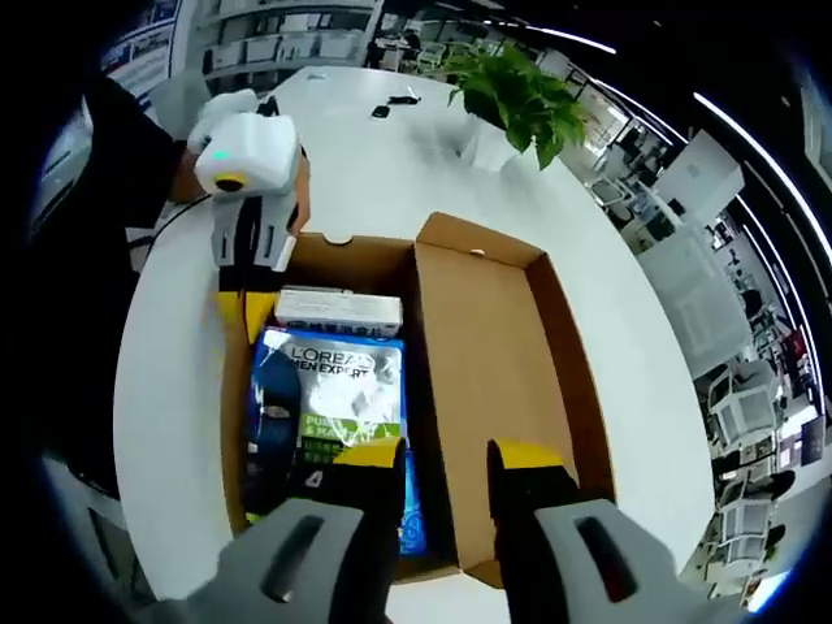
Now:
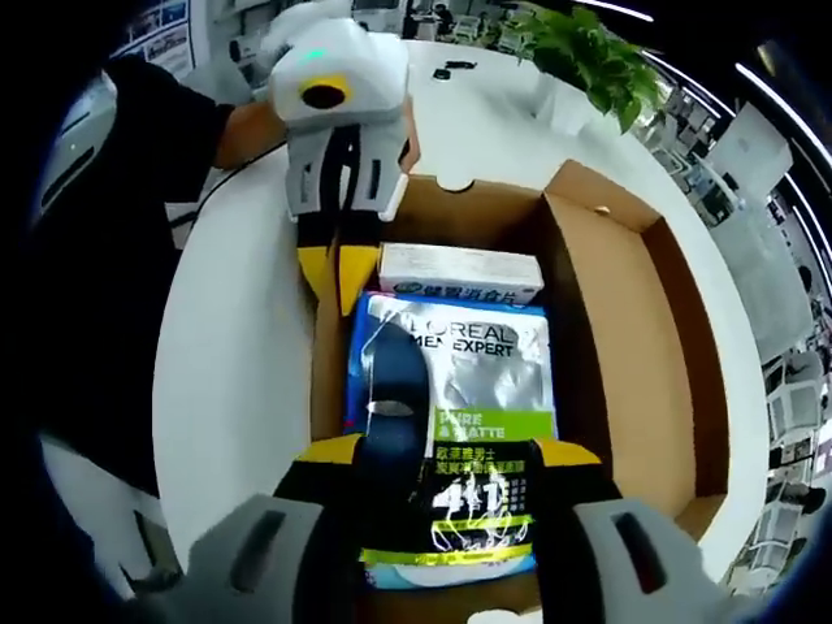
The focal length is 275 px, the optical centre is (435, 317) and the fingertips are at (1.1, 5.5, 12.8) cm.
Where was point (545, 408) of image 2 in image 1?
[393, 419]
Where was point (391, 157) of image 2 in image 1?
[282, 224]
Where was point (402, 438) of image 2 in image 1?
[281, 433]
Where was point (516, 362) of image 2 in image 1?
[370, 382]
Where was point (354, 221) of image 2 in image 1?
[256, 273]
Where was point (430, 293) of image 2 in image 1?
[315, 328]
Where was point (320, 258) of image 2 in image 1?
[233, 300]
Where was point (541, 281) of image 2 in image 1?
[400, 319]
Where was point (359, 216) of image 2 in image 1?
[259, 269]
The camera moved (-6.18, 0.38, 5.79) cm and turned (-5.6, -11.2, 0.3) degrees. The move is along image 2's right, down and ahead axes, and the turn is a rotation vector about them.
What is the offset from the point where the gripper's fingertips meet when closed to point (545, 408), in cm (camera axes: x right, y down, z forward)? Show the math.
In image 1: (393, 419)
Lens distortion: too large to triangulate
Depth: about 15.9 cm
Right of the camera: about 7.0 cm
Down from the camera: about 5.8 cm
Offset = (right, down, depth) - fingertips = (7.0, 5.8, 15.9) - (1.1, 5.5, 12.8) = (5.9, 0.3, 3.1) cm
Between the fingers? no
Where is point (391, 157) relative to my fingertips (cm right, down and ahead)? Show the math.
In image 1: (282, 224)
Lens distortion: too large to triangulate
Depth: about 14.8 cm
Right of the camera: about -2.7 cm
Down from the camera: about -9.9 cm
Offset = (right, down, depth) - fingertips = (-2.7, -9.9, 14.8) - (1.1, 5.5, 12.8) = (-3.8, -15.4, 2.0) cm
Between the fingers? no
